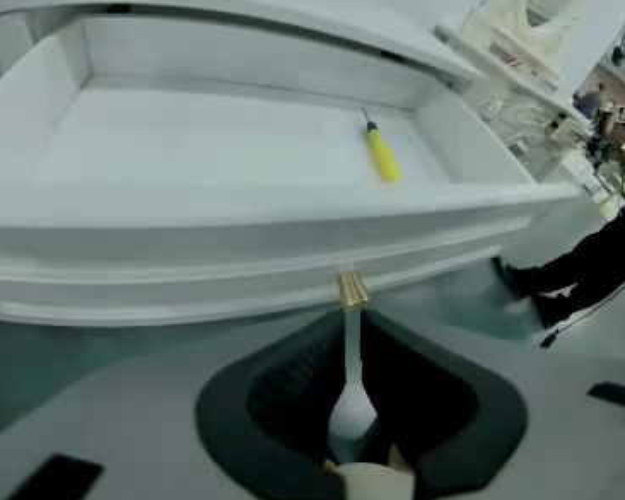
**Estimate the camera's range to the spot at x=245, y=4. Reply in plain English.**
From where the picture was taken, the spot at x=245, y=4 is about 7.2 in away.

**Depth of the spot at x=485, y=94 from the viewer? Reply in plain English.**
The distance from the camera to the spot at x=485, y=94 is 25.1 in.

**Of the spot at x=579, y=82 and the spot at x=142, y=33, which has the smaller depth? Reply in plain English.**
Depth-wise, of the spot at x=579, y=82 and the spot at x=142, y=33, the nearer is the spot at x=142, y=33.

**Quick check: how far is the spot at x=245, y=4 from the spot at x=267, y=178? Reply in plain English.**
The actual distance between the spot at x=245, y=4 and the spot at x=267, y=178 is close to 7.3 in.

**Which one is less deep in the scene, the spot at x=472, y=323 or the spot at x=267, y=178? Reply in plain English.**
Of the spot at x=472, y=323 and the spot at x=267, y=178, the lower depth value goes to the spot at x=267, y=178.

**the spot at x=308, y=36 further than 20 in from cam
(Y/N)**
N

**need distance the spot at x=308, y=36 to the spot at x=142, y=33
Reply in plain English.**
A string stretched from the spot at x=308, y=36 to the spot at x=142, y=33 would measure 8.5 in.

